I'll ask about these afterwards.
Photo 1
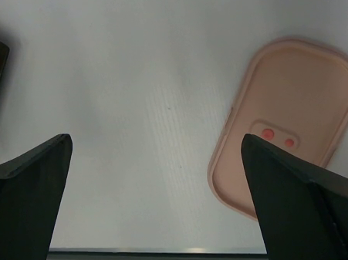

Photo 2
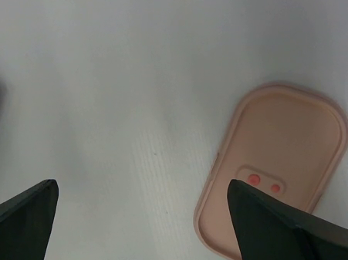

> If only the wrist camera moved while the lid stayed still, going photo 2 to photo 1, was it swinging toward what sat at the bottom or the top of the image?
The bottom.
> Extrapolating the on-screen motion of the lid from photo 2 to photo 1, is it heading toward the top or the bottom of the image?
The top.
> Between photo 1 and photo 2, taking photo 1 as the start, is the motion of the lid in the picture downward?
Yes.
